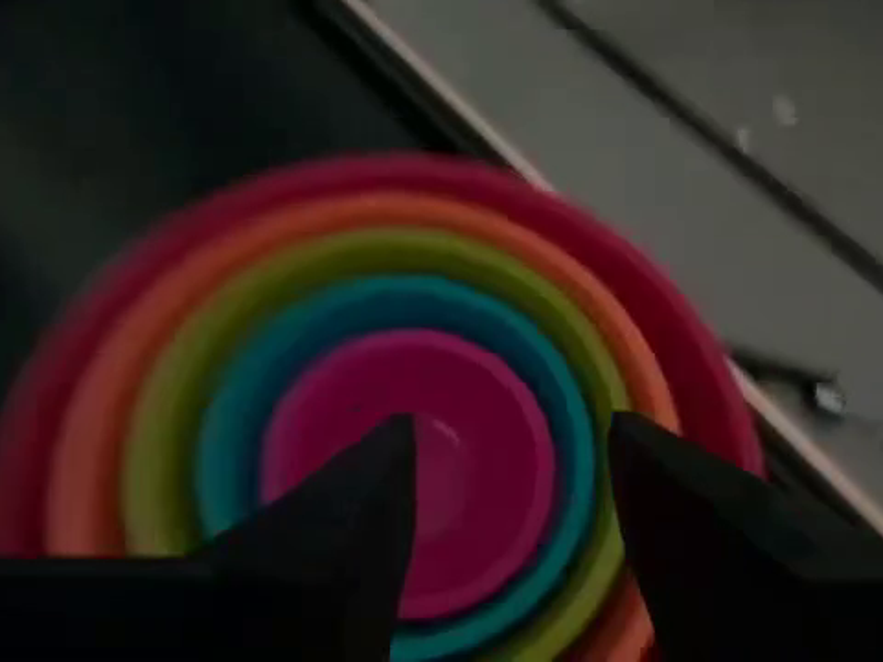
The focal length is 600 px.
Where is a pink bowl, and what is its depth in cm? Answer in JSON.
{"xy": [414, 370], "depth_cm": 25.3}
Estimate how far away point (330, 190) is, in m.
0.248
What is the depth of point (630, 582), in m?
0.189
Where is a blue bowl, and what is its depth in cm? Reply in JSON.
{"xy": [365, 306], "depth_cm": 25.2}
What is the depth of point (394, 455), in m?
0.086
